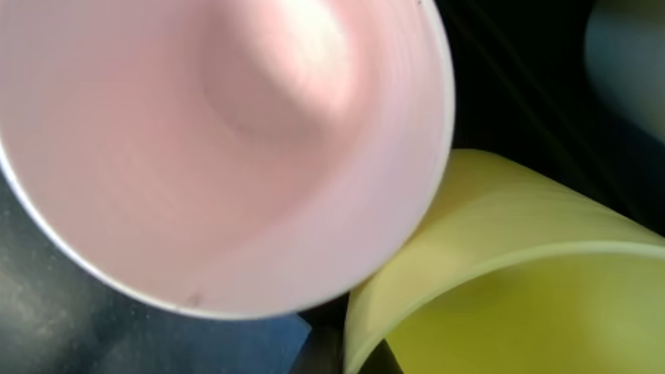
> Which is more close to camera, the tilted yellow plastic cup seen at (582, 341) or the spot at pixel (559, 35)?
The tilted yellow plastic cup seen at (582, 341), I think.
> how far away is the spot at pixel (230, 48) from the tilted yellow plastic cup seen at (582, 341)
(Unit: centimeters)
My estimate is 11.7 cm.
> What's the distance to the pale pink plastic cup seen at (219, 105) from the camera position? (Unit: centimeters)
Approximately 12.6 cm.
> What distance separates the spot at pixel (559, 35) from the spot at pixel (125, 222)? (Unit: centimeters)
Looks like 14.4 cm.
